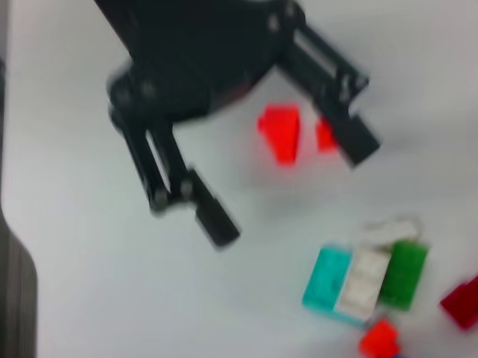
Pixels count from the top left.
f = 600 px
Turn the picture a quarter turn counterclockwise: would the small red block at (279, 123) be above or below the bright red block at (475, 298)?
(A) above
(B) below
(B)
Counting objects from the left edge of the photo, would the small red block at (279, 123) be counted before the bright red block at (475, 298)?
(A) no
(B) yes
(B)
